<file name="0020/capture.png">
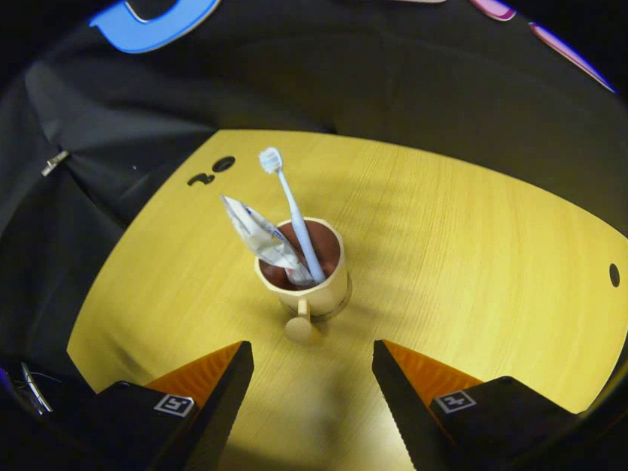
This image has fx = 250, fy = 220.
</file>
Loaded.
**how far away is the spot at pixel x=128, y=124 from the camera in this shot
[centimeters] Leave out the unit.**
42

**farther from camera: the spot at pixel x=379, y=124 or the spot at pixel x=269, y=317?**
spot at pixel x=379, y=124

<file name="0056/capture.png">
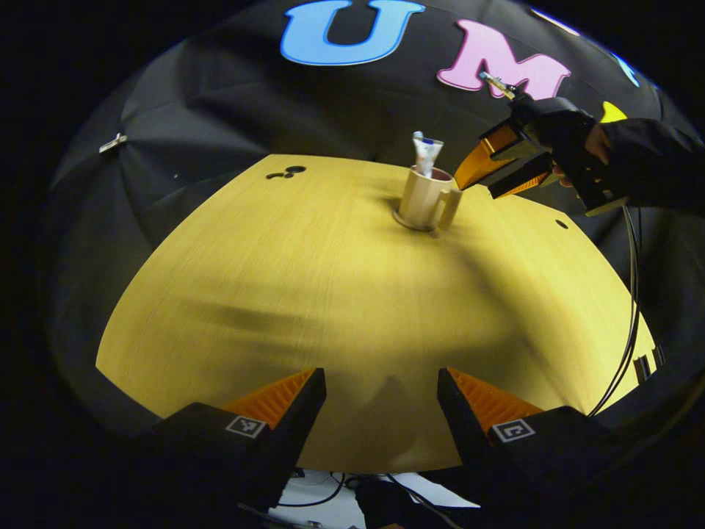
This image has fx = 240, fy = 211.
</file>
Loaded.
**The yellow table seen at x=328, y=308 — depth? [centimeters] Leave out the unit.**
27

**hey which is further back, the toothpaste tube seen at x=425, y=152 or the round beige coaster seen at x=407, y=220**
round beige coaster

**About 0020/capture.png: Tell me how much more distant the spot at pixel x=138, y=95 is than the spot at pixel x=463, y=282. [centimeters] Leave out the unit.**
6

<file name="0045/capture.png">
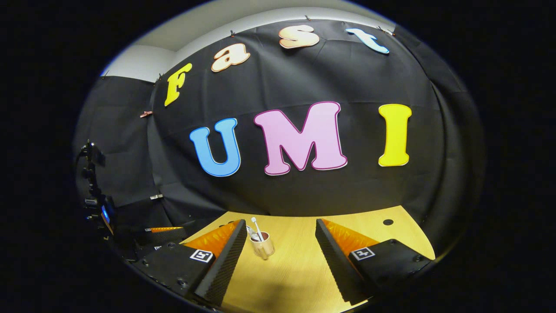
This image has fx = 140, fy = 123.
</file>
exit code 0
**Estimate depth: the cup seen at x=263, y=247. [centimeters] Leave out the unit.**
42

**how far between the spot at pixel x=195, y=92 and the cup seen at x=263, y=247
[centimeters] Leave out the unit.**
85

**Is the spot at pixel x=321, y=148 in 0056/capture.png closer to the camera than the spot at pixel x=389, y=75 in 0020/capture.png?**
no

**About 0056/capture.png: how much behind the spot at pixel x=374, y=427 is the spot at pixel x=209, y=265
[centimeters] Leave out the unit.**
14

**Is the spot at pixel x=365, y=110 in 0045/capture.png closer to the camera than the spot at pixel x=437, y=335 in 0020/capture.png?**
no

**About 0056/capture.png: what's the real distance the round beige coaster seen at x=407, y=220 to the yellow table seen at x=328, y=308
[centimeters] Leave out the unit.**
24

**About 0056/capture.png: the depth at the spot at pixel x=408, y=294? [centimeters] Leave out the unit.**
29

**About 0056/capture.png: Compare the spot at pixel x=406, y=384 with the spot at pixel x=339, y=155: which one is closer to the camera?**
spot at pixel x=406, y=384

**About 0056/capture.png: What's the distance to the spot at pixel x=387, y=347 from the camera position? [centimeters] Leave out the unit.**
23

